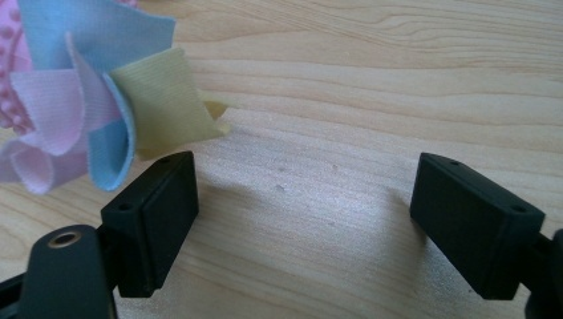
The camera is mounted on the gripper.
<question>What's the camera's distance to the strips at column 100, row 100, in cm? Reply in plain English.</question>
<answer>In camera coordinates, the strips at column 100, row 100 has a depth of 5.1 cm.</answer>
<question>Which is the closer of the two, pixel column 400, row 194 or pixel column 213, row 73? Reply in plain English.</question>
<answer>Checking pixel column 400, row 194 against pixel column 213, row 73, the one with less depth is pixel column 400, row 194.</answer>
<question>Pixel column 276, row 166 or pixel column 485, row 271: which one is farther away from the camera? Reply in plain English.</question>
<answer>From the camera's viewpoint, the farther of pixel column 276, row 166 and pixel column 485, row 271 is pixel column 276, row 166.</answer>
<question>How far back from the lens is pixel column 333, row 116, in cm? Reply in plain English.</question>
<answer>From the viewpoint of this photo, pixel column 333, row 116 is 12.1 cm away.</answer>
<question>Pixel column 365, row 160 vs pixel column 352, row 287: is the first one nearer the camera?</question>
<answer>no</answer>
<question>How far is pixel column 352, row 287 to the strips at column 100, row 100, in cm? Reply in plain English.</question>
<answer>The straight-line distance between pixel column 352, row 287 and the strips at column 100, row 100 is 8.4 cm.</answer>
<question>What is the distance between pixel column 276, row 166 and pixel column 213, row 73, measured point to point, in cm? Reply in plain English.</question>
<answer>A straight line from pixel column 276, row 166 to pixel column 213, row 73 would be 5.6 cm long.</answer>
